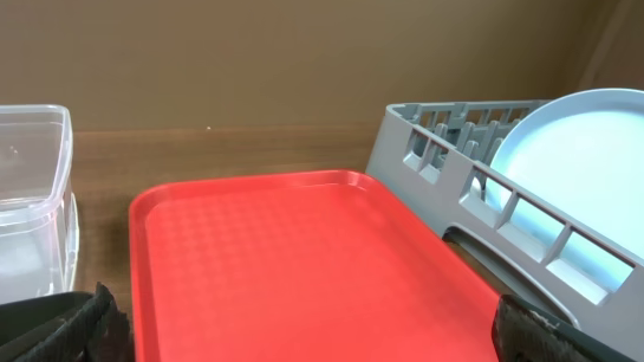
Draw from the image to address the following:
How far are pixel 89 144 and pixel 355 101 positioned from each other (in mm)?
430

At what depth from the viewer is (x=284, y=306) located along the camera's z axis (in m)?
0.317

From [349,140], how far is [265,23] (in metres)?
0.228

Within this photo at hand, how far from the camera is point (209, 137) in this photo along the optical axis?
0.573 meters

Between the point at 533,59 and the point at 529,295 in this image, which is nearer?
the point at 529,295

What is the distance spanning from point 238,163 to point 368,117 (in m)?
0.304

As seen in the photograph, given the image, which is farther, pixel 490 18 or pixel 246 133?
pixel 490 18

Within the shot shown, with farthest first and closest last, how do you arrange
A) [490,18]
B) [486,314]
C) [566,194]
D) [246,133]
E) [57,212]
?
[490,18]
[246,133]
[566,194]
[486,314]
[57,212]

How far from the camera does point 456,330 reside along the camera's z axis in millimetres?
327

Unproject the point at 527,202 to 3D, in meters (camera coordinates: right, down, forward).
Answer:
(0.186, 0.020, 0.351)

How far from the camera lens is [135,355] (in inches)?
9.98

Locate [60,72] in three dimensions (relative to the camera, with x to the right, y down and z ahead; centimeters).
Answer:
(-34.2, -14.1, 48.6)

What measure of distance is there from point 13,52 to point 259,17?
316 millimetres

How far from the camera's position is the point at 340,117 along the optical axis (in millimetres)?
701

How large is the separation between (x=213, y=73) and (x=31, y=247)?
0.392 metres

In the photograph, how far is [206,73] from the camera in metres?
0.564

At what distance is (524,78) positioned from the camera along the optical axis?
84.1 centimetres

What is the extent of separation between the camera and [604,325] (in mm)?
299

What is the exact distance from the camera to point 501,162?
1.431 ft

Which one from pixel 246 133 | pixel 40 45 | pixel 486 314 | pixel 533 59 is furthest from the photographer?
pixel 533 59

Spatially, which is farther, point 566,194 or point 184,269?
point 566,194

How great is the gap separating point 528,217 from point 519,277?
0.057 meters

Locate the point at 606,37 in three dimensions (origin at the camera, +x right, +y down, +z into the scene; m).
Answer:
(0.625, -0.316, 0.850)
